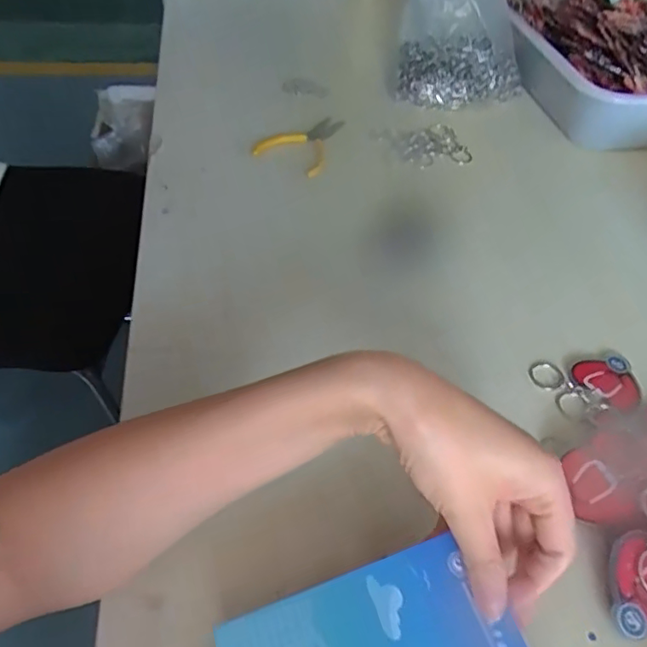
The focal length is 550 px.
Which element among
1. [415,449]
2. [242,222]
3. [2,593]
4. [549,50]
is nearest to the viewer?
[415,449]

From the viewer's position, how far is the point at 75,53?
2084mm

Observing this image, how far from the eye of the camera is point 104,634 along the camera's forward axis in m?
0.28

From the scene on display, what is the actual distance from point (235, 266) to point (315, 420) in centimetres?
29.4

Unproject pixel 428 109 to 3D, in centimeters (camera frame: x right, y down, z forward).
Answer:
(12.7, -25.9, 67.0)

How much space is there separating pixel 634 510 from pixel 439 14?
653mm

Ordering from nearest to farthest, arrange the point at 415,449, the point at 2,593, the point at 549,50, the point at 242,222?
the point at 415,449
the point at 2,593
the point at 242,222
the point at 549,50

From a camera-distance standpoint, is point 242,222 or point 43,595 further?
point 242,222

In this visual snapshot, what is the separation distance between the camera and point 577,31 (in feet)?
2.08

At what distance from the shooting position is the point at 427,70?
66.4cm

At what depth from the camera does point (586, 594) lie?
31.0cm

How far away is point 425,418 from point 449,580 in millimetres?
91

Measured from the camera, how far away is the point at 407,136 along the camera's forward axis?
62.4cm

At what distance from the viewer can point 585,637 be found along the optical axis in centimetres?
29.7

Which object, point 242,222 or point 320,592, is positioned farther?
point 242,222

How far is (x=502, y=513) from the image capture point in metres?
0.28

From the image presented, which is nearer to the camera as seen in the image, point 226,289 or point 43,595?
point 43,595

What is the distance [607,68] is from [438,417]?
0.56 m

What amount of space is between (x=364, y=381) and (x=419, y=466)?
0.151 ft

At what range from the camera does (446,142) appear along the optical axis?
620mm

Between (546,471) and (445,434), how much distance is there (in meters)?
0.05

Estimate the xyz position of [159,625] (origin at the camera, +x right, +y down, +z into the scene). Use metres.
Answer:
(-0.086, 0.158, 0.290)

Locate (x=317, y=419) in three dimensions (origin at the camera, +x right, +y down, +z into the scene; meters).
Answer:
(-0.003, 0.045, 0.261)
